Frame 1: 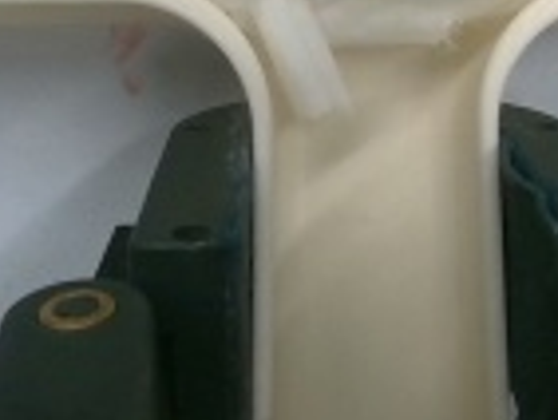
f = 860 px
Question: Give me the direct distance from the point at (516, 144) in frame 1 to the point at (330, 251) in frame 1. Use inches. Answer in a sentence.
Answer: The distance of the point at (516, 144) in frame 1 from the point at (330, 251) in frame 1 is about 1 inch.

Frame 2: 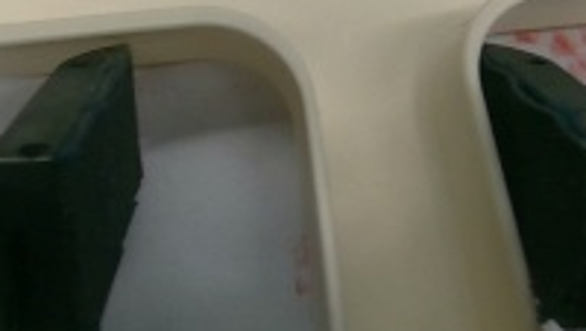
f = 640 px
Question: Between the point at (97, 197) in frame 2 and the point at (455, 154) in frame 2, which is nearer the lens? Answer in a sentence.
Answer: Comparing how far the point at (455, 154) in frame 2 and the point at (97, 197) in frame 2 are from the camera, the nearer is the point at (97, 197) in frame 2.

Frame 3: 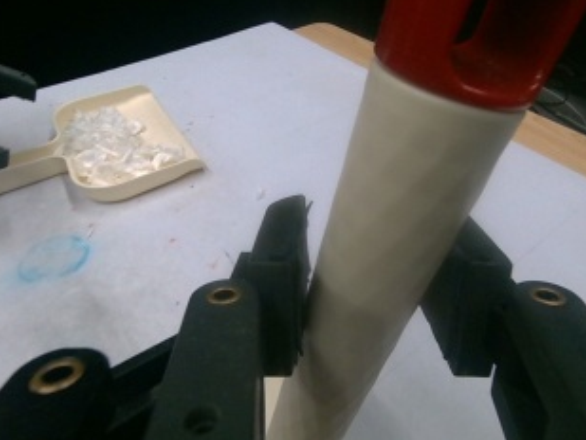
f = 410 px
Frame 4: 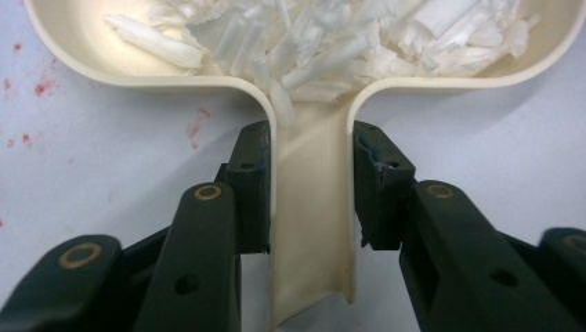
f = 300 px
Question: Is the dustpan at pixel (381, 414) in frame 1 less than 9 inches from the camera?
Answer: Yep

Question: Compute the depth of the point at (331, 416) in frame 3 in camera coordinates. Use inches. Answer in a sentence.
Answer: In camera coordinates, the point at (331, 416) in frame 3 has a depth of 4 inches.

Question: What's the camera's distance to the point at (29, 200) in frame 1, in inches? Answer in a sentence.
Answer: In camera coordinates, the point at (29, 200) in frame 1 has a depth of 4 inches.

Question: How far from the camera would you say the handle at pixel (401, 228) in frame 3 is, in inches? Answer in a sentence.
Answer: The distance between the lens and the handle at pixel (401, 228) in frame 3 is 3 inches.

